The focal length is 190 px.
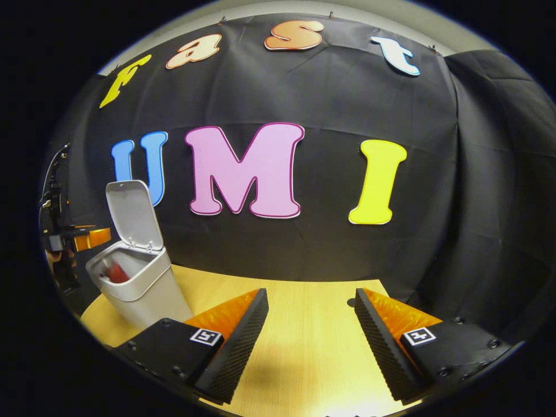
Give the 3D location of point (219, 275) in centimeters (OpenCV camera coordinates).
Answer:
(-27.5, 33.4, 75.3)

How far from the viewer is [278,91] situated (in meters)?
0.444

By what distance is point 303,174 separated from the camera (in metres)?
0.527

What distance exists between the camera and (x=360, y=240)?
0.597 metres

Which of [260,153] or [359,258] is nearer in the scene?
[260,153]

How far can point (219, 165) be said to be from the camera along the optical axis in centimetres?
53.2

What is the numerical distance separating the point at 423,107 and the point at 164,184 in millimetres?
973

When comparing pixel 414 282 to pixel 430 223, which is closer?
pixel 430 223

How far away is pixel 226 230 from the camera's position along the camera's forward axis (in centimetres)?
62.7

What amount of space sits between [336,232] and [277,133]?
0.405 m

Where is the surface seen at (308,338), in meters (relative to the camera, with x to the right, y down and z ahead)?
(0.073, 0.441, 0.417)

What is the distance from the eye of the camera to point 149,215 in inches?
14.54

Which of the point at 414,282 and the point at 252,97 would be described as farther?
the point at 414,282

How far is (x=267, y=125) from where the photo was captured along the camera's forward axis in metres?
0.481

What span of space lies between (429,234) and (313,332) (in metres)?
0.620

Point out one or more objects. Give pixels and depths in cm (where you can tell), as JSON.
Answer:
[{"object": "desktop garbage bin", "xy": [147, 289]}, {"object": "wooden desktop", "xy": [310, 324], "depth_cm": 47.7}]

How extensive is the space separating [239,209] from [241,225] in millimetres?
67

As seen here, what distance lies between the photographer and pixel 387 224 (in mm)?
564
